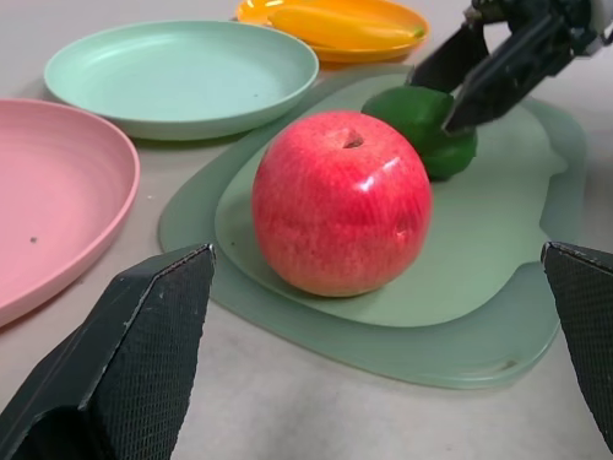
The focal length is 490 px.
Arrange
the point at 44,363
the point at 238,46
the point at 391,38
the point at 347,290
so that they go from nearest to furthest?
the point at 44,363
the point at 347,290
the point at 238,46
the point at 391,38

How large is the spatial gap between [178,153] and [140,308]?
0.801 feet

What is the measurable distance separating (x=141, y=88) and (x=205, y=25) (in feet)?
0.362

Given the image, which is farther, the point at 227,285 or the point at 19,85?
the point at 19,85

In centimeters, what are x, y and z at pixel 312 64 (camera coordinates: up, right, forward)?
(12.7, 0.5, 36.6)

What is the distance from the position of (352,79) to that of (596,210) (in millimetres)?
216

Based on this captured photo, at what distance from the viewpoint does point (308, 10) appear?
0.537m

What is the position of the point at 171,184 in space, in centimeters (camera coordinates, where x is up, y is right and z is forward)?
(2.6, -7.6, 27.6)

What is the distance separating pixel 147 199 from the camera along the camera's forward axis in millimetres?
266

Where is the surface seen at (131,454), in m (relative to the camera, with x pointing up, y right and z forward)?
(-0.030, -0.023, 0.066)

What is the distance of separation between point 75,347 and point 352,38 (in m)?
0.473

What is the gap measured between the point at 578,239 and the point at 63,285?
255 mm

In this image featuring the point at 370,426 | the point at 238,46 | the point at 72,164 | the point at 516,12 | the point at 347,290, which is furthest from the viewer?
the point at 238,46

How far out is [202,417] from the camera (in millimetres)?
174

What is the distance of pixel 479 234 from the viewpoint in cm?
25.0

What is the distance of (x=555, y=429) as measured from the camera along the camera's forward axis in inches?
6.84

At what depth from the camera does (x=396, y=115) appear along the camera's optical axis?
268 millimetres

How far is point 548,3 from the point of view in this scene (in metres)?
0.227

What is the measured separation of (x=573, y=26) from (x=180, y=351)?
24.1 cm

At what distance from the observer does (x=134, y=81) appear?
1.214ft

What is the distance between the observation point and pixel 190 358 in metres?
0.089

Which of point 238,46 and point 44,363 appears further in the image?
point 238,46

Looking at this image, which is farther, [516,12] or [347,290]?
[516,12]
